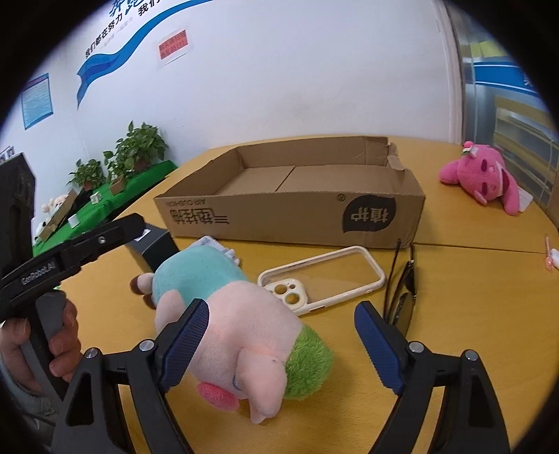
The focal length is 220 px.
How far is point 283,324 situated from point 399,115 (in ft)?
3.393

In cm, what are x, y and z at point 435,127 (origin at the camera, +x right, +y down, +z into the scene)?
(73.2, -53.9, 71.1)

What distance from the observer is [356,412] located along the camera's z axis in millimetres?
132

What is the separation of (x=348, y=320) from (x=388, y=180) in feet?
1.154

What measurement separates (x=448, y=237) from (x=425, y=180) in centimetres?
22.9

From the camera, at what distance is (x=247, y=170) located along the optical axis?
604mm

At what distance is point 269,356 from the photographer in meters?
0.111

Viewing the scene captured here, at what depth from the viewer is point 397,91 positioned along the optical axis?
0.677 m

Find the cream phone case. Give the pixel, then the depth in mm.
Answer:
(321, 276), 264 mm

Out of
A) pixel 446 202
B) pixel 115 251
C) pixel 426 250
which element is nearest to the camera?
pixel 426 250

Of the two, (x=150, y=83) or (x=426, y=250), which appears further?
(x=150, y=83)

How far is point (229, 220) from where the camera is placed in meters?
0.321

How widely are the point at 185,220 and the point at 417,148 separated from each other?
794mm

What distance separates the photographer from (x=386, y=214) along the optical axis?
0.240m

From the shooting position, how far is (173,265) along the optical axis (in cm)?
17.1

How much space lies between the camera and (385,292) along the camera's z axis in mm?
220

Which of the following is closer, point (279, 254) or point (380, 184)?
point (279, 254)

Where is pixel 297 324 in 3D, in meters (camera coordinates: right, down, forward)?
(0.011, 0.057, 0.138)
